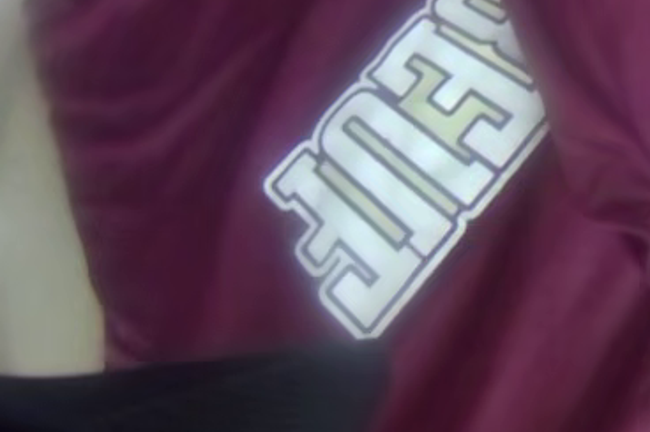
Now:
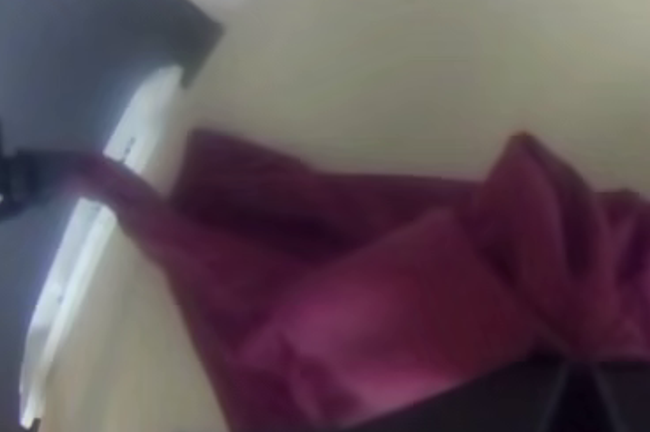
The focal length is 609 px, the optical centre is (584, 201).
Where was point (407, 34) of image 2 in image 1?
out of view
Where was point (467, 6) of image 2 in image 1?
out of view
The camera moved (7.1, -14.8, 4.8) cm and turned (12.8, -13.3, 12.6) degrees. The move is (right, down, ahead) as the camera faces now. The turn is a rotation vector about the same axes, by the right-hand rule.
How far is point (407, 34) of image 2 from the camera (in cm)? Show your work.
Match in image 1: out of view, so can't triangulate
Depth by eye ≈ 41.5 cm
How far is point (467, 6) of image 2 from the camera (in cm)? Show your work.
Match in image 1: out of view, so can't triangulate
Depth by eye ≈ 39.4 cm
